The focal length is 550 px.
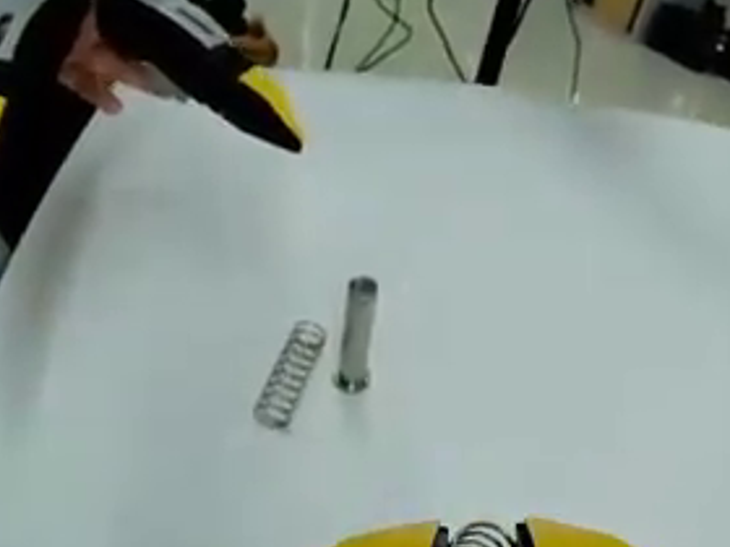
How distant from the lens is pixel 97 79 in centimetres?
28.0

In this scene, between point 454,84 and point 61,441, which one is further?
point 454,84

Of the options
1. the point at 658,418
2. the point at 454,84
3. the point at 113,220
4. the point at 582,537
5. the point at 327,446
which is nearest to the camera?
the point at 582,537

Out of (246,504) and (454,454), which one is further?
(454,454)

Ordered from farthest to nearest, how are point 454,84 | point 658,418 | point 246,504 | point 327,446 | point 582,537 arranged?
point 454,84 → point 658,418 → point 327,446 → point 246,504 → point 582,537

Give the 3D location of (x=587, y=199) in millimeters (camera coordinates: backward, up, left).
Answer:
(-399, 59, -170)

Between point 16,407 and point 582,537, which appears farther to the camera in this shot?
point 16,407

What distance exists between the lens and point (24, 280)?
10.64 inches

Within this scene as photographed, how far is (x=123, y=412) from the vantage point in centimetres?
21.8

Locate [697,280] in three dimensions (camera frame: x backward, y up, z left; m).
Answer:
(-0.336, -0.003, -0.230)

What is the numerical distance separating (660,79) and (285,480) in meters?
4.361

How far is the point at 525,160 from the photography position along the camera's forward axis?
0.435m

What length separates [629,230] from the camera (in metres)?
0.374

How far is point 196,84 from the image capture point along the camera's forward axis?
0.254 m

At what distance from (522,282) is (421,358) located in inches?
3.54

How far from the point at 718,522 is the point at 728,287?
0.204 m

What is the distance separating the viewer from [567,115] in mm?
530

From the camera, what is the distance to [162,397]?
0.227 metres

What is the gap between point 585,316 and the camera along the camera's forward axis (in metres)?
0.294

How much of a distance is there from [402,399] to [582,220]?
216 mm

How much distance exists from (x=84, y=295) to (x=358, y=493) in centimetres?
17.6

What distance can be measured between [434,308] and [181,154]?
221 mm

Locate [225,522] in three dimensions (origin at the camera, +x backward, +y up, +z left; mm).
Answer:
(-187, -91, 55)
